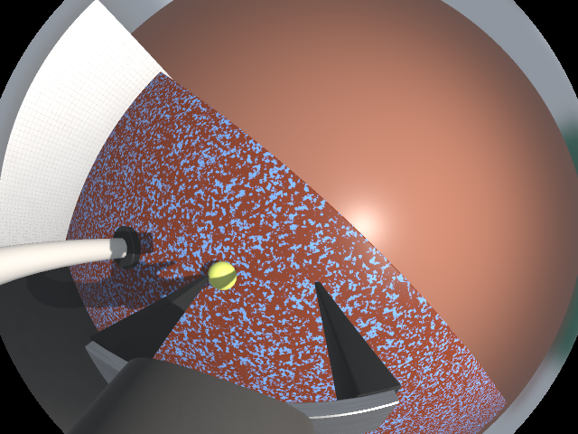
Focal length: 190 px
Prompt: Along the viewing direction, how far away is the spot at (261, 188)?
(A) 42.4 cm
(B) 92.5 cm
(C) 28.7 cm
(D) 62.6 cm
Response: (C) 28.7 cm

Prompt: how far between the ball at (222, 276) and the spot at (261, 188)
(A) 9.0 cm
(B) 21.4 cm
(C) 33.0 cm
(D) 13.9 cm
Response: (D) 13.9 cm

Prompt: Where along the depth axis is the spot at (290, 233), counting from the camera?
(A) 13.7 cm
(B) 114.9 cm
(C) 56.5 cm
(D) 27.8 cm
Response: (D) 27.8 cm

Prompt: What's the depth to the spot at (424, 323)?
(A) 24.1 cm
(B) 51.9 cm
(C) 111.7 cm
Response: (A) 24.1 cm

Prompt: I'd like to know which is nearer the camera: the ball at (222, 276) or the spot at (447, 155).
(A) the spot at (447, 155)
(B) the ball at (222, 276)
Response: (B) the ball at (222, 276)

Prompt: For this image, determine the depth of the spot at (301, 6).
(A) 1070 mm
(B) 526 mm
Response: (A) 1070 mm

